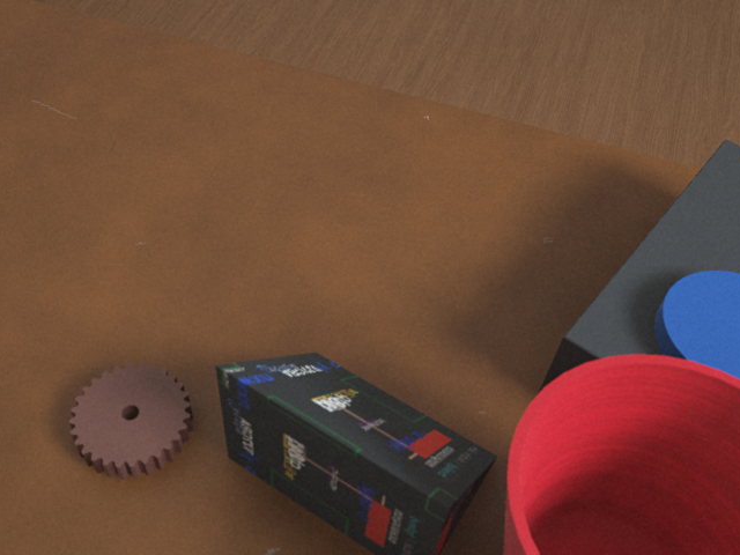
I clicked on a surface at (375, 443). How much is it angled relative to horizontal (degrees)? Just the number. 47
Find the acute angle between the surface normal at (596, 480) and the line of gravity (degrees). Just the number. 80
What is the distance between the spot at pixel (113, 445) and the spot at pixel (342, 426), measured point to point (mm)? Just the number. 89
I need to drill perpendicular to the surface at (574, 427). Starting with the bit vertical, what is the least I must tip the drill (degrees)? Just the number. 79
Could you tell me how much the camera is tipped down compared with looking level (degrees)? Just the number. 50
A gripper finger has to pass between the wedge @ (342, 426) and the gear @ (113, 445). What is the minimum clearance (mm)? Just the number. 16
